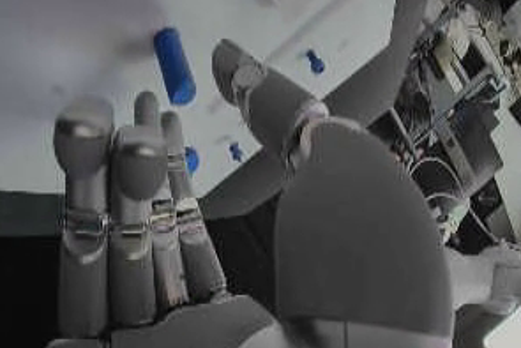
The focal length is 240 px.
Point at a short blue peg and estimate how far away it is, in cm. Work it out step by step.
Location: (175, 64)
Endpoints: (162, 28), (185, 104)
Size in pixels = sqrt((185 - 162)^2 + (104 - 28)^2) = 79 px
Actual size ≈ 4.3 cm
Depth = focal length * actual size / size in pixels = 240 * 4.3 / 79 = 13.1 cm
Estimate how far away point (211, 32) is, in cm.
15.9
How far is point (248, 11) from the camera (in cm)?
15.7
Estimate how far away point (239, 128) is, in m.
0.29
